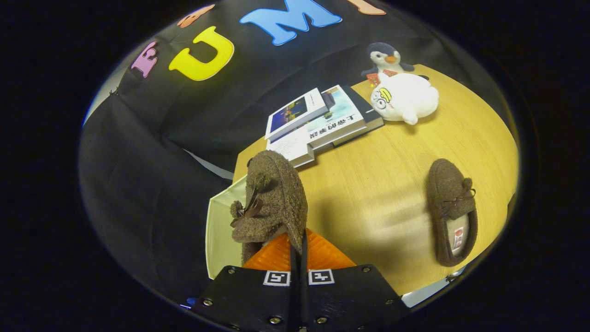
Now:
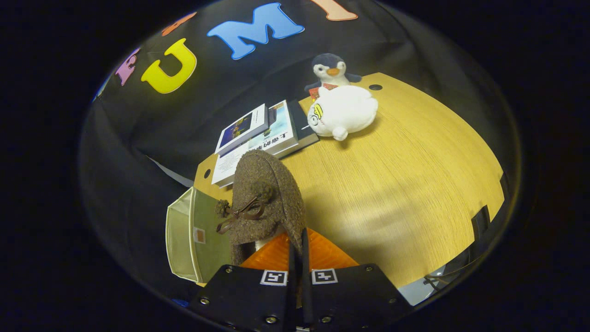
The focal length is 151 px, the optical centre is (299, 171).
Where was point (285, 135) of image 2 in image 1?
[352, 117]
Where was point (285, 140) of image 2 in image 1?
[353, 123]
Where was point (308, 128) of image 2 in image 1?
[373, 112]
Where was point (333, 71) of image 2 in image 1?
[391, 58]
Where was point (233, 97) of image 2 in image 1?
[279, 83]
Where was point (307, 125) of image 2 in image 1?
[371, 109]
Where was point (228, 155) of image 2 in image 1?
[281, 140]
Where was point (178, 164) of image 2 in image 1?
[216, 154]
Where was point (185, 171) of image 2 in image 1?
[224, 161]
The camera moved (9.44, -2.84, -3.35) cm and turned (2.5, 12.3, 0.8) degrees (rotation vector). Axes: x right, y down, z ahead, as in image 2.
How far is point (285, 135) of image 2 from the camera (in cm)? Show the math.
Match in image 1: (352, 117)
Lens distortion: too large to triangulate
Depth ≈ 39.8 cm
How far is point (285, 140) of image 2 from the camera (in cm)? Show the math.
Match in image 1: (353, 123)
Lens distortion: too large to triangulate
Depth ≈ 39.0 cm
